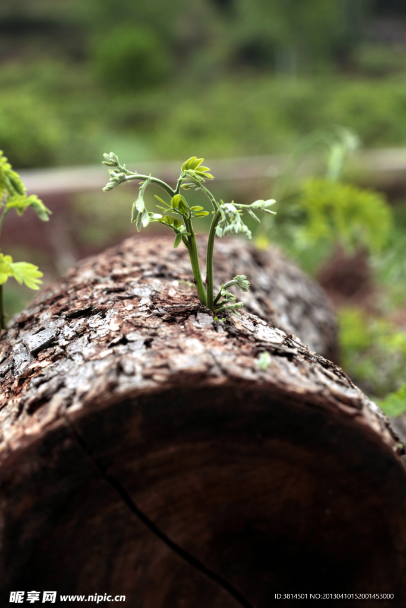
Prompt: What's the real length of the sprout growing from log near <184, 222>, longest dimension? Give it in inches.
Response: Maybe 4.7 inches.

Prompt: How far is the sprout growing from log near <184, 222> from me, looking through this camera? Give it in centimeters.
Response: That's 41.7 centimeters.

